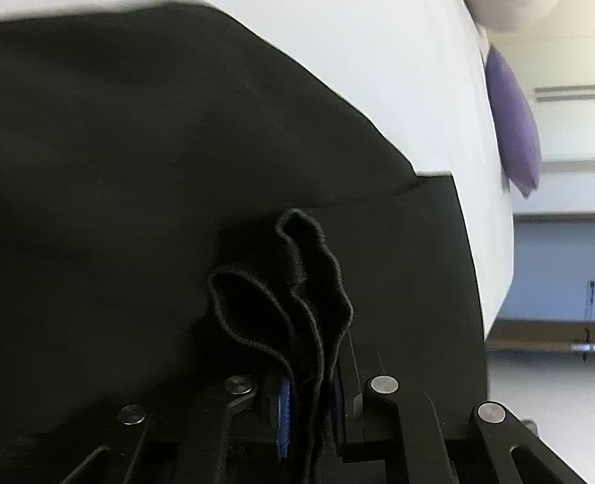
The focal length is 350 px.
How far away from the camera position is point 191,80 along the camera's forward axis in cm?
11.8

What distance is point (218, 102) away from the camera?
0.13 metres

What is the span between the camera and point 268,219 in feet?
0.47

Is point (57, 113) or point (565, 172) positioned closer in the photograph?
point (57, 113)

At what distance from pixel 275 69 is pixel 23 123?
0.360 feet

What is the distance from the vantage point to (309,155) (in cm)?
16.1

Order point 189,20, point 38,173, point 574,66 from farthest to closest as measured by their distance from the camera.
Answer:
point 574,66, point 189,20, point 38,173

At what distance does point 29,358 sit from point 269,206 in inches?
4.27

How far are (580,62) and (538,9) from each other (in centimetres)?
131.0

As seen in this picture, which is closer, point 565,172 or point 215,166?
point 215,166

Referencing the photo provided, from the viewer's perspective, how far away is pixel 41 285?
0.08 meters

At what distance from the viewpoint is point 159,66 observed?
10.8 cm

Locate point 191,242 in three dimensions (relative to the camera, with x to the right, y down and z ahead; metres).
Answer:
(-0.038, 0.000, 0.121)

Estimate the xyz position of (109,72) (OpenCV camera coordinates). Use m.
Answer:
(-0.064, -0.056, 0.096)

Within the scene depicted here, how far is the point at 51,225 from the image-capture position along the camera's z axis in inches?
3.30

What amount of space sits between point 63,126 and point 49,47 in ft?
0.09

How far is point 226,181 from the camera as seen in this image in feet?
0.43

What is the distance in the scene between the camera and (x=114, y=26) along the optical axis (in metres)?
0.09

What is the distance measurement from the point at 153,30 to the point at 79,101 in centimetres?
3.8

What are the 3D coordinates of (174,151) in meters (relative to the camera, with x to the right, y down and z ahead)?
(-0.044, -0.032, 0.117)

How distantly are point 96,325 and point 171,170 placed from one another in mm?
58

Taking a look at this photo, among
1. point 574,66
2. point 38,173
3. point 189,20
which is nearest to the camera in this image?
point 38,173

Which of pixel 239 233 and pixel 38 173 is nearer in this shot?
pixel 38 173
